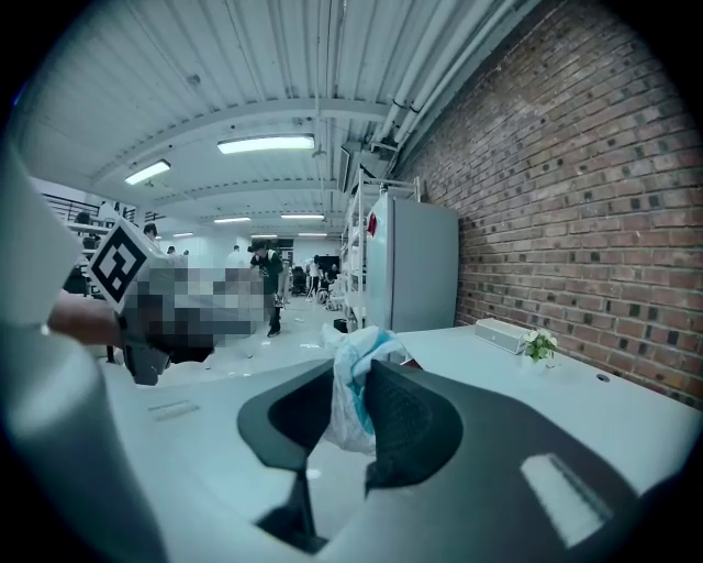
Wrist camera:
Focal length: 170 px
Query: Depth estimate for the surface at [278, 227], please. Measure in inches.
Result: 154.6 in
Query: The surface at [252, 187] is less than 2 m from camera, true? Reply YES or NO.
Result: NO
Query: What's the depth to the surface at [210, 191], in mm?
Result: 2875 mm
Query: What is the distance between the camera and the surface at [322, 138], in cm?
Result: 187.4 cm
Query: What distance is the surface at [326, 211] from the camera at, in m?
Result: 4.054 m
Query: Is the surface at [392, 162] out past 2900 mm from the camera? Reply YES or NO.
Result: NO
